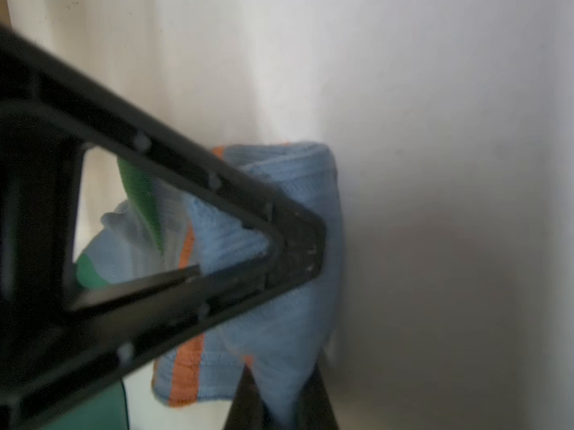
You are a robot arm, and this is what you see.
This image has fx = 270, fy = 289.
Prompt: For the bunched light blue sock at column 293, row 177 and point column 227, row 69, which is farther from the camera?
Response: Probably point column 227, row 69.

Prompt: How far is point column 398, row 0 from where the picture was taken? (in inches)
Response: I'd estimate 2.4 in.

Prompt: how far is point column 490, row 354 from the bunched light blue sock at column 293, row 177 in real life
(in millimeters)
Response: Best guess: 59 mm.

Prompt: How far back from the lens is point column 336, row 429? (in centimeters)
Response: The camera is 6.2 cm from point column 336, row 429.

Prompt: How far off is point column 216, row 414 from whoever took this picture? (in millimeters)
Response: Estimated at 157 mm.

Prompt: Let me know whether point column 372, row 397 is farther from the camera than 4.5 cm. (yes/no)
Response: Yes

